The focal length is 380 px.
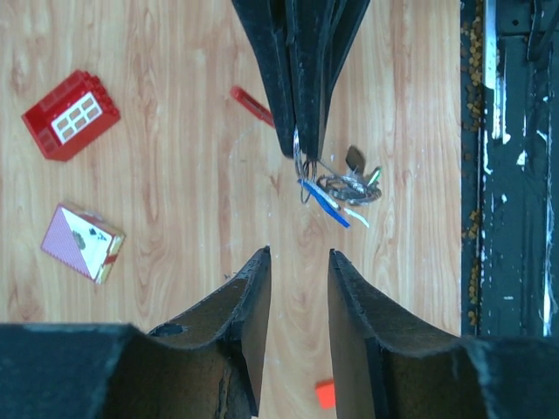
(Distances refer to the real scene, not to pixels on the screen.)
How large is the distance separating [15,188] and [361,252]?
46.3 cm

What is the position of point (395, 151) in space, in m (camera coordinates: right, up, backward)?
(0.127, 0.063, -0.406)

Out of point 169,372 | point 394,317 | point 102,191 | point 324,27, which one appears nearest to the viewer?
point 169,372

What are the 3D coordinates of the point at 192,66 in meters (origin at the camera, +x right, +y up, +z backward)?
(-0.103, 0.171, -0.461)

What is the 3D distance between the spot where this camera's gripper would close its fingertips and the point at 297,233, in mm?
285

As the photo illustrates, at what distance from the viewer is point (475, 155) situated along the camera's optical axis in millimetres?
400

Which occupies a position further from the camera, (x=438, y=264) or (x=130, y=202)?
(x=130, y=202)

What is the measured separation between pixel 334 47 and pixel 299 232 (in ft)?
0.99

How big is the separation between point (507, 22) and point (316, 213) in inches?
11.09

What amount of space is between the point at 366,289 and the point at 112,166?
45.8 cm

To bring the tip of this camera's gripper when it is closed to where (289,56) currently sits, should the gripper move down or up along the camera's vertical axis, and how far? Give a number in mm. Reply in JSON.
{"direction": "up", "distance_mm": 66}

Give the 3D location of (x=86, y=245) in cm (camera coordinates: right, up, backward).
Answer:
(-23.5, -4.4, -47.4)

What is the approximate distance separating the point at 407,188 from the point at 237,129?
20.6cm

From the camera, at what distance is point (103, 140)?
1.610ft

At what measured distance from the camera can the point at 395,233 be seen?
0.41 metres

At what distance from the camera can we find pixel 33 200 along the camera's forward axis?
517 mm

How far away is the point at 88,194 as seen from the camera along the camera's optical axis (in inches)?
19.57

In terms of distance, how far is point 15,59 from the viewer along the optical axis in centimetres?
52.0

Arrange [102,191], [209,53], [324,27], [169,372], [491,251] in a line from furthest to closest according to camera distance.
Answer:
[102,191], [209,53], [491,251], [324,27], [169,372]

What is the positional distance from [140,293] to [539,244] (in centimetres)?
46.1

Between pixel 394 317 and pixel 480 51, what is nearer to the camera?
pixel 394 317

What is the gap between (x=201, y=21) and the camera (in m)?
0.46

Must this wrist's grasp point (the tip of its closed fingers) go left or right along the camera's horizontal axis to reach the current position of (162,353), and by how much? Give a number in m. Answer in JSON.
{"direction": "left", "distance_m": 0.020}

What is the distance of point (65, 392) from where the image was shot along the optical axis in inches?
1.23

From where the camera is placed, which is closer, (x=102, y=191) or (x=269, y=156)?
(x=269, y=156)

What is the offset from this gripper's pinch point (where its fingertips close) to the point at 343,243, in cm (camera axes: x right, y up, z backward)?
(6.4, -1.9, -27.2)

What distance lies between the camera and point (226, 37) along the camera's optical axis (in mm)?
450
